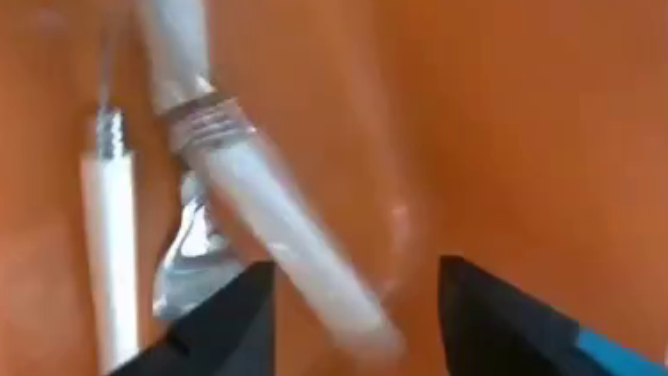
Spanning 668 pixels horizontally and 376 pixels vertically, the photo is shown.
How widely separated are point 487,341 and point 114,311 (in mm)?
83

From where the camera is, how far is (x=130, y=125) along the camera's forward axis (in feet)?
0.401

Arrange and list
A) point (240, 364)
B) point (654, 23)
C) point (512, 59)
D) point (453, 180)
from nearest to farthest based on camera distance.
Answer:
point (240, 364) < point (654, 23) < point (512, 59) < point (453, 180)

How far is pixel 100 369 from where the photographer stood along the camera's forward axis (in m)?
0.132

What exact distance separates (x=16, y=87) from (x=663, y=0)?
11.8 cm

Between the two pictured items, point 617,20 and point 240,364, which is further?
point 617,20

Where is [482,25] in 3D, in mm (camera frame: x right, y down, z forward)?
(31, -34, 123)

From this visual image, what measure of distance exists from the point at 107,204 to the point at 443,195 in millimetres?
87

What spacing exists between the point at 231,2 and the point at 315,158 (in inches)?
1.79

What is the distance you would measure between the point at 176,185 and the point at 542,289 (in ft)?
0.304

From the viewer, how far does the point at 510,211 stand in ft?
0.473

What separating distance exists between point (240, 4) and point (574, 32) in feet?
0.229

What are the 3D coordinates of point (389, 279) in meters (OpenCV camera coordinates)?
(0.016, 0.027, 0.169)

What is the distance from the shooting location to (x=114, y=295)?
125 millimetres

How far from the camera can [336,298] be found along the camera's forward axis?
0.155 m

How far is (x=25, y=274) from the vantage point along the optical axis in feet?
0.389

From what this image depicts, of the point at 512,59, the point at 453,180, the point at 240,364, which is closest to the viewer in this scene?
the point at 240,364

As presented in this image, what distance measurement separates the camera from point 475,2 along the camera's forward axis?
0.399 feet

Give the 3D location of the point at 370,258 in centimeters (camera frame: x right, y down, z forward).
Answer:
(1.0, 2.0, 16.7)

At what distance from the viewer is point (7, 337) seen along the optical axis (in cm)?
12.0

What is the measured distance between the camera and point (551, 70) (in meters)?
0.119

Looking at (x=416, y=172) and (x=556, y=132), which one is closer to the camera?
(x=556, y=132)

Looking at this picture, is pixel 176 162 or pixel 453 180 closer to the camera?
pixel 176 162
